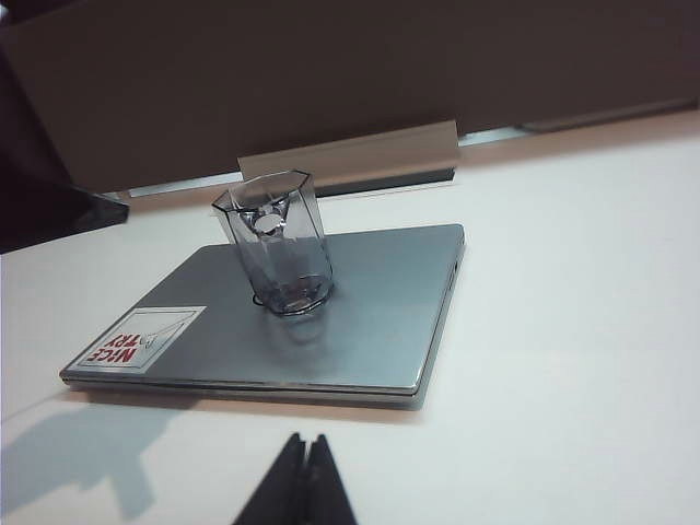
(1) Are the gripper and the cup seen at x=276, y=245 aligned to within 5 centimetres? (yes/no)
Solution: No.
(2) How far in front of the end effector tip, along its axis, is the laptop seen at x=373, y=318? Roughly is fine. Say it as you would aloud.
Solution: Twenty-four centimetres.
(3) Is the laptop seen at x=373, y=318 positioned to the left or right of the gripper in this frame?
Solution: Right.
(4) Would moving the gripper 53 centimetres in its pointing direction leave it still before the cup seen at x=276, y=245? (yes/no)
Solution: No.
